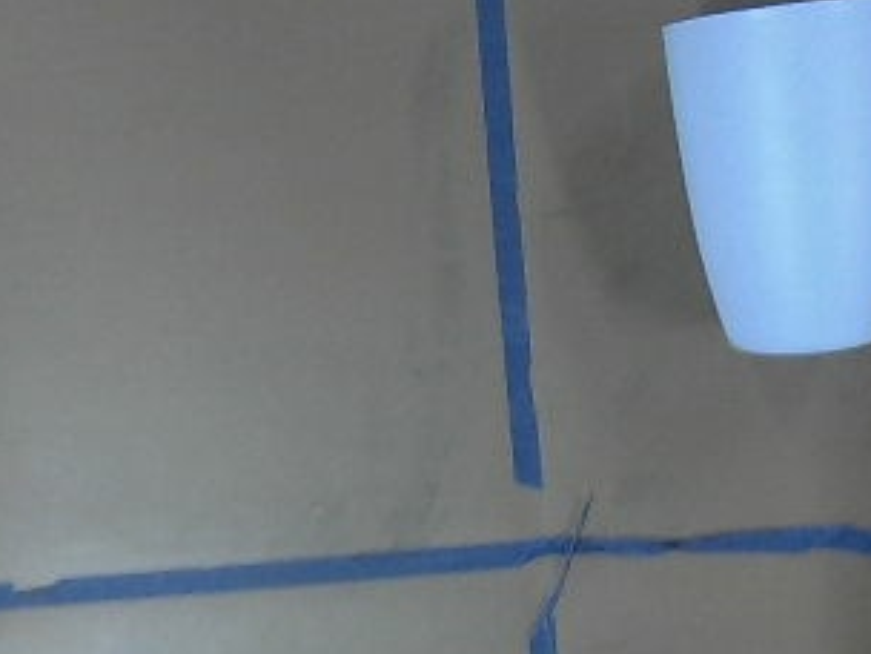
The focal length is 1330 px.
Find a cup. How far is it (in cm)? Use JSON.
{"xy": [786, 93], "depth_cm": 40.5}
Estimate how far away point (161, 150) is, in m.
0.469
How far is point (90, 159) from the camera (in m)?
0.469
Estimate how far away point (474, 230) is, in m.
0.473
